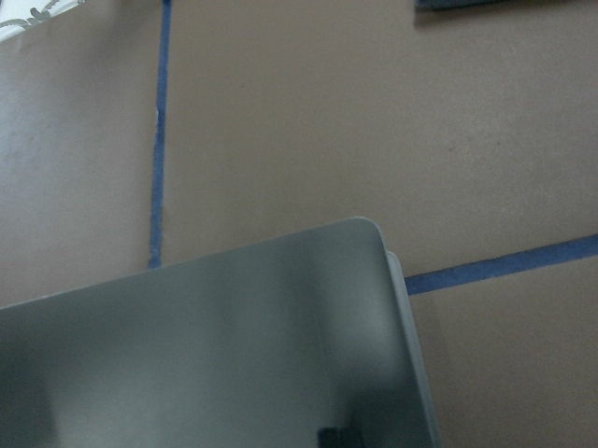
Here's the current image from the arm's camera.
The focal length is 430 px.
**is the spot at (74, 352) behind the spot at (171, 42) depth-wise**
No.

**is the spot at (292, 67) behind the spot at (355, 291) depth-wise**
Yes.

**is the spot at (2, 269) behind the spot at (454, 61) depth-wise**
Yes.

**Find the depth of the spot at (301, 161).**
About 28.8 cm.

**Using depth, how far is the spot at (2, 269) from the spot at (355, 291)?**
About 29.7 cm.

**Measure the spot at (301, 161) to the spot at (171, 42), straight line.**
About 19.9 cm.

